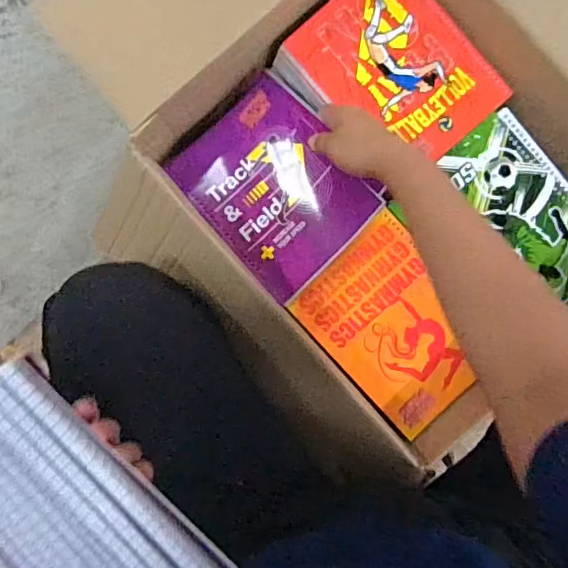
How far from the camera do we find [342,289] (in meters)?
0.536

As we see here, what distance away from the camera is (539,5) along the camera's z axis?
479 mm

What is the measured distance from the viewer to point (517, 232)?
53.7 centimetres

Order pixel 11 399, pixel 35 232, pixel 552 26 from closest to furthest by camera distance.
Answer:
pixel 11 399 < pixel 552 26 < pixel 35 232

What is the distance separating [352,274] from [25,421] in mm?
360

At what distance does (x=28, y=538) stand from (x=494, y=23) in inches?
22.30

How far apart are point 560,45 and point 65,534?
1.833 ft

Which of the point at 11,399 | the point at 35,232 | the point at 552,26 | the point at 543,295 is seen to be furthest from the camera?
the point at 35,232

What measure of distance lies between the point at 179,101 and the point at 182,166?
0.085 metres

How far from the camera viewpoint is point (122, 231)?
552mm

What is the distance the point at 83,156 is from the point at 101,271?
476mm

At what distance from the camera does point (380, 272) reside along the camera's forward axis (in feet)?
1.761

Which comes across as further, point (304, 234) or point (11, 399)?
point (304, 234)

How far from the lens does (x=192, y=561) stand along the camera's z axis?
270 millimetres

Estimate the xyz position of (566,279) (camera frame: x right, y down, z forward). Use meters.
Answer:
(0.297, -0.005, 0.536)

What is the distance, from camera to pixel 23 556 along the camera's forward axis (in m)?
0.256

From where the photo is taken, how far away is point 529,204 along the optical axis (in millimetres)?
536

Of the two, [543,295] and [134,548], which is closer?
[134,548]

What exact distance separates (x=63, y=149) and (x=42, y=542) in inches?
29.90

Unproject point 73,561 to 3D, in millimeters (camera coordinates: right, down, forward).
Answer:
(-108, 142, 260)

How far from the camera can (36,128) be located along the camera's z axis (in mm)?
875

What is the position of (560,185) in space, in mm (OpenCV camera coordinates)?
(290, -103, 534)

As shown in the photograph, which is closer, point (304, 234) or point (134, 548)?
point (134, 548)
